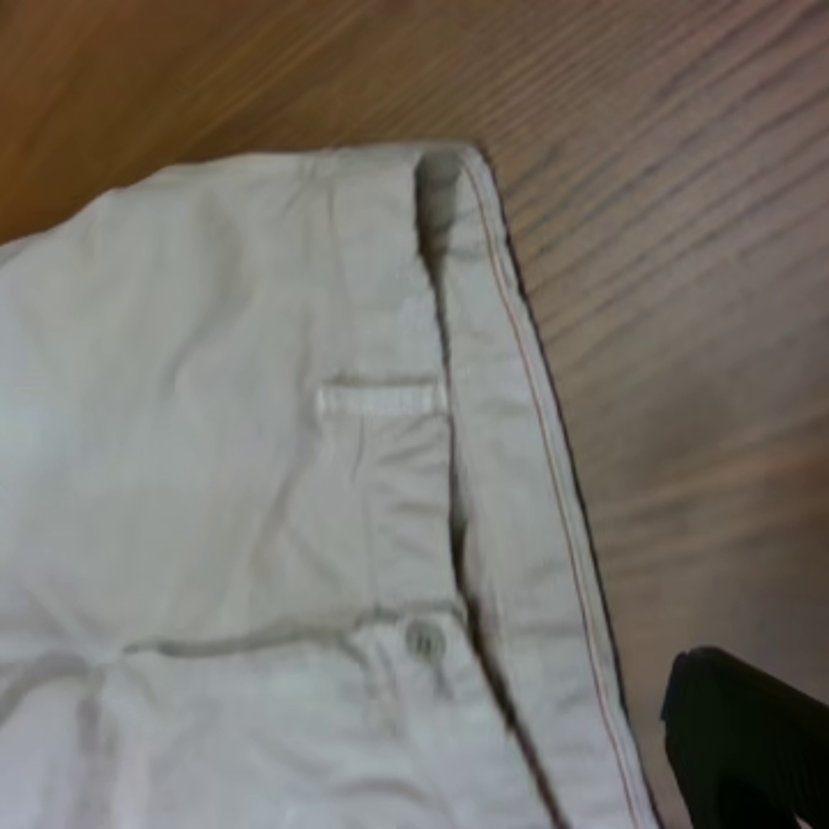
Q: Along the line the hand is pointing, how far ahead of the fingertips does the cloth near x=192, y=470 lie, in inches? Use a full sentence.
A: Counting only the direction the gripper points, the cloth near x=192, y=470 is ahead of the jaw tips by 10.0 inches.
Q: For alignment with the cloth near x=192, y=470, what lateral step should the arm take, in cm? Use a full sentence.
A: The side-to-side move that centers the gripper on the cloth near x=192, y=470 is 6.3 centimeters left.
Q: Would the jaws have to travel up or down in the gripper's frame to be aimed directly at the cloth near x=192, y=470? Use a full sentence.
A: For pointing at the cloth near x=192, y=470, the required vertical shift in the end effector's frame is down.
